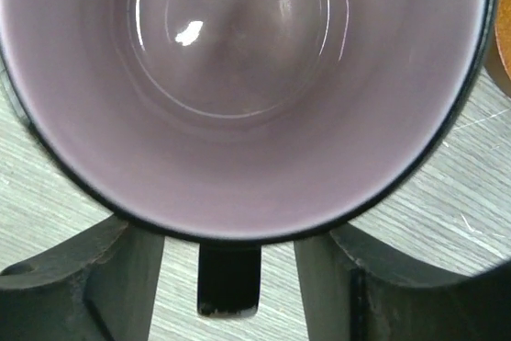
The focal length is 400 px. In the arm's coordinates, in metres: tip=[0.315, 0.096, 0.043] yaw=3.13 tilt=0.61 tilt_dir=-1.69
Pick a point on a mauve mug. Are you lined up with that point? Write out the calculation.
Mauve mug: at (238, 63)
Going straight down, the gripper lands at: (227, 199)
Gap right in the image: about 0.005 m
Gap up in the image: about 0.049 m
Image right, in the arm's axes = (cos(yaw), sin(yaw)) = (cos(3.13), sin(3.13)) = (-1.000, 0.012)
Image up, in the arm's axes = (-sin(yaw), cos(yaw)) = (-0.012, -1.000)
Move = gap right * image right + gap up * image up = 0.005 * (-1.000, 0.012) + 0.049 * (-0.012, -1.000) = (-0.006, -0.049) m
Goal = tip + move = (0.315, 0.096) + (-0.006, -0.049) = (0.309, 0.047) m
Length of the move = sqrt((-0.006)^2 + (-0.049)^2) = 0.049 m
Lined up (within 0.02 m)? 0.049 >= 0.02, so no
